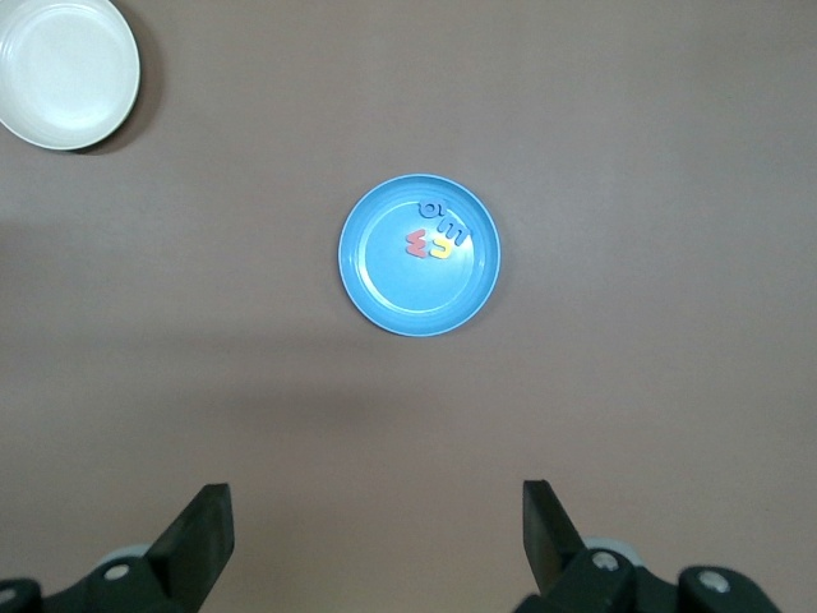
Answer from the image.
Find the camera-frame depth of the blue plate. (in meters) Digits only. 0.62
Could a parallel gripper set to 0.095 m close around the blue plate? No.
